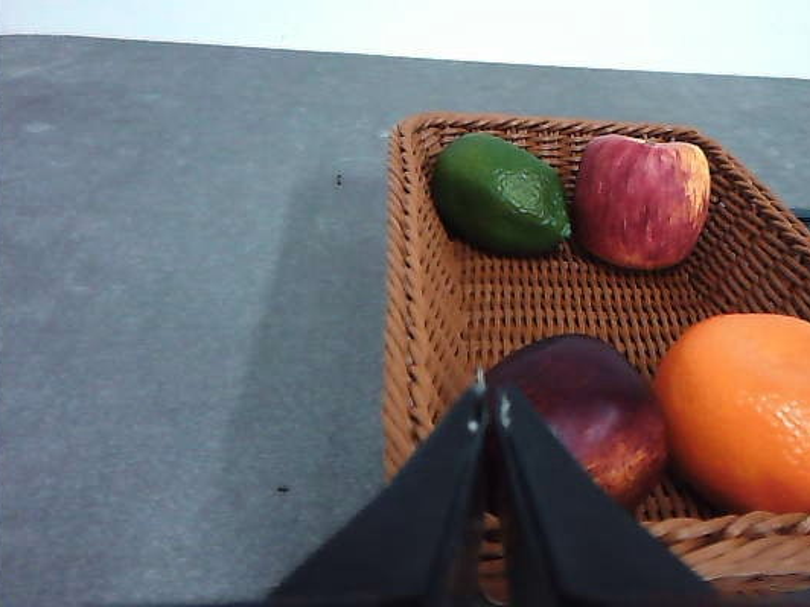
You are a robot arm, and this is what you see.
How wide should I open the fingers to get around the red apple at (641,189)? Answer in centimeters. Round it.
Approx. 7 cm.
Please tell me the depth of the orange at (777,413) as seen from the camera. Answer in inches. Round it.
Approx. 8 in.
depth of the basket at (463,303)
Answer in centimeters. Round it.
Approx. 34 cm.
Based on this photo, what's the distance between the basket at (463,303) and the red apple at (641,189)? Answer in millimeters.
Approx. 104 mm.
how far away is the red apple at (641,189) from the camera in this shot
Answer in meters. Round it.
Approx. 0.34 m.
